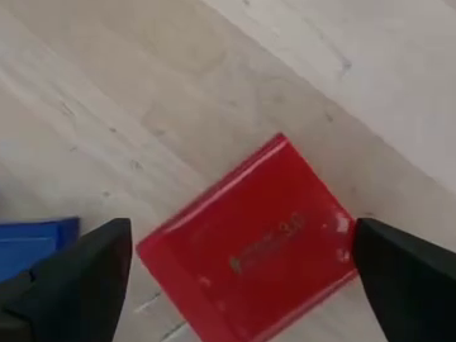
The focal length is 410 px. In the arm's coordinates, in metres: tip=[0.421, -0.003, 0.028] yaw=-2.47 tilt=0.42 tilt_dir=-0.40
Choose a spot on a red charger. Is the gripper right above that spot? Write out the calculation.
Red charger: at (247, 248)
Going straight down, the gripper lands at: (243, 234)
Error right in the picture ≈ 0.001 m
Error up in the picture ≈ -0.003 m
Picture right, in the arm's axes = (cos(yaw), sin(yaw)) = (cos(-2.47), sin(-2.47)) = (-0.783, -0.622)
Picture up, in the arm's axes = (-sin(yaw), cos(yaw)) = (0.622, -0.783)
Move = error right × picture right + error up × picture up = 0.001 × (-0.783, -0.622) + (-0.003) × (0.622, -0.783) = (-0.003, 0.002) m
Goal = tip + move = (0.421, -0.003) + (-0.003, 0.002) = (0.418, -0.001) m
Distance to move = √((-0.003)² + 0.002²) = 0.004 m
Lined up (within 0.02 m)? 0.004 < 0.02, so yes
